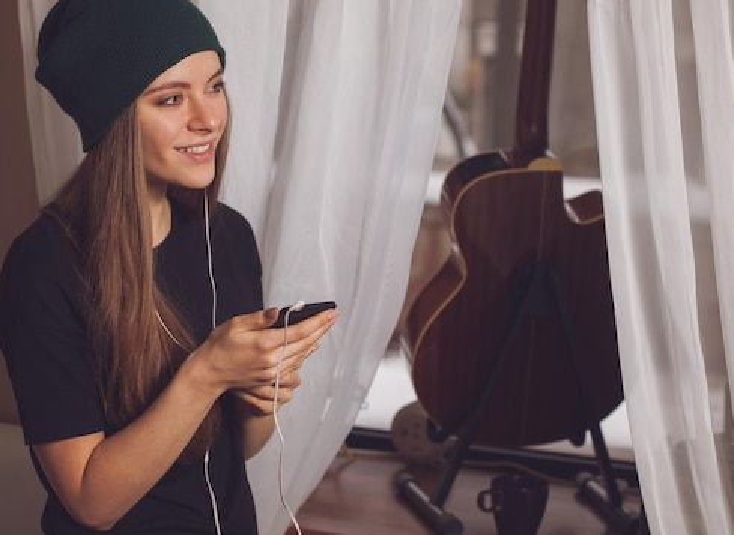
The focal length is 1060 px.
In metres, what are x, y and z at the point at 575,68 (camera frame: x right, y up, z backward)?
(0.40, 0.39, -2.05)

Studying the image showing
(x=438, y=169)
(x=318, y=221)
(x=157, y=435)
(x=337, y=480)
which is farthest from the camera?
(x=438, y=169)

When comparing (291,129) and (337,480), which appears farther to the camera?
(337,480)

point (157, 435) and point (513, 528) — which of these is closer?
point (157, 435)

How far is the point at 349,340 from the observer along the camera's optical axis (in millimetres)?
1604

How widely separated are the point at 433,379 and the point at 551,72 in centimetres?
61

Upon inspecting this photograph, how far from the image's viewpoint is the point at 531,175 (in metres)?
1.77

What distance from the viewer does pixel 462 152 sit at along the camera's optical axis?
102 inches

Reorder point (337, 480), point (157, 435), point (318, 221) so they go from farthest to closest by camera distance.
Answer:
point (337, 480) > point (318, 221) > point (157, 435)

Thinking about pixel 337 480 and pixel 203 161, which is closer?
pixel 203 161

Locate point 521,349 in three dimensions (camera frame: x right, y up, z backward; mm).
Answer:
(267, -142, -1843)

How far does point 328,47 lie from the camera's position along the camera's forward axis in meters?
1.55

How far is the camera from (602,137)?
1456 mm

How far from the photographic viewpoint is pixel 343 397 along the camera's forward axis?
5.30 feet

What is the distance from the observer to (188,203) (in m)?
1.41

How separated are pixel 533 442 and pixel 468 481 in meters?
0.22

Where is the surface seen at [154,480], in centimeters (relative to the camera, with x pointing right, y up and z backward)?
(-24, -24, -121)

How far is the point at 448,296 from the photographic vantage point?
5.88ft

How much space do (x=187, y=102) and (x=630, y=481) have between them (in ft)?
3.92

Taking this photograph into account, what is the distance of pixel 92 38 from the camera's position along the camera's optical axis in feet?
4.03

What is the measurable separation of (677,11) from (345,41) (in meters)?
0.47

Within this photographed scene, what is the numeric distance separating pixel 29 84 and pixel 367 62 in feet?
1.91

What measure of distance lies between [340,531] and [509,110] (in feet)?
3.36
